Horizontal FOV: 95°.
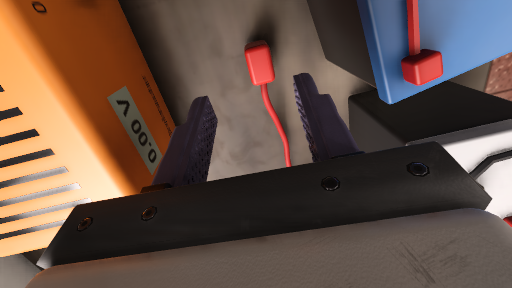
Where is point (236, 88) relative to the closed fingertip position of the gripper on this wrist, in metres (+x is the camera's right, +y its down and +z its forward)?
(-0.017, -0.025, 0.076)

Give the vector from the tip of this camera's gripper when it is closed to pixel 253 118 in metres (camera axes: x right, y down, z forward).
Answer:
(-0.001, 0.002, 0.092)

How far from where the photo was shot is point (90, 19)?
143mm

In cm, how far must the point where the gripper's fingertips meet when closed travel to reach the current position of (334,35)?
7.3

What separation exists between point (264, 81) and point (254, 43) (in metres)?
0.03

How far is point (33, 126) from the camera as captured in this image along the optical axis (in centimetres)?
11.9

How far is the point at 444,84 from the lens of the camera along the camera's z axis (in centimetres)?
20.3

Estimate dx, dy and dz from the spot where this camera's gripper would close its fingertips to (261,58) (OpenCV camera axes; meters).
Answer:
(0.006, -0.037, 0.030)

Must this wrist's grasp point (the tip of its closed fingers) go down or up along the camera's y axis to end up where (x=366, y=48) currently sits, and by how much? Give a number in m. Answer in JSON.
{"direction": "up", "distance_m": 0.021}

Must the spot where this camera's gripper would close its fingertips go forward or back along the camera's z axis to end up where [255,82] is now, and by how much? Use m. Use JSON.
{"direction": "forward", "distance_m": 0.039}

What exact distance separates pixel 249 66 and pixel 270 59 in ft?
0.06

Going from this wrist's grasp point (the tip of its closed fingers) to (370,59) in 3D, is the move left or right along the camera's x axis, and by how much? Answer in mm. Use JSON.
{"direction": "right", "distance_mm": 60}

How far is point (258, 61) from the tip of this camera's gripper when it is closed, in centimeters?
4.7

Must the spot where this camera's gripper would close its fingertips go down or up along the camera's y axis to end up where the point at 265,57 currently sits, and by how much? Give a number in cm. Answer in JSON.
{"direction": "up", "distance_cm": 3.8}

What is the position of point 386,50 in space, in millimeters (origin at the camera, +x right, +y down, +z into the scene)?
(60, -43, 108)

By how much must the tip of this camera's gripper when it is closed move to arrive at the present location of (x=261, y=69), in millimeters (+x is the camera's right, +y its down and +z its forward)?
(6, -30, 34)

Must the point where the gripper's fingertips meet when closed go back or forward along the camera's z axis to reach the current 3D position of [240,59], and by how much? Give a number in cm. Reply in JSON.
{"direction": "forward", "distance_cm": 6.3}

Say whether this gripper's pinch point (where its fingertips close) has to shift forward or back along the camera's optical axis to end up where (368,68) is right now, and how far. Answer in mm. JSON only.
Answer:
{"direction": "back", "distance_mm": 19}

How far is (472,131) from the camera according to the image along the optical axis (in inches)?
5.50
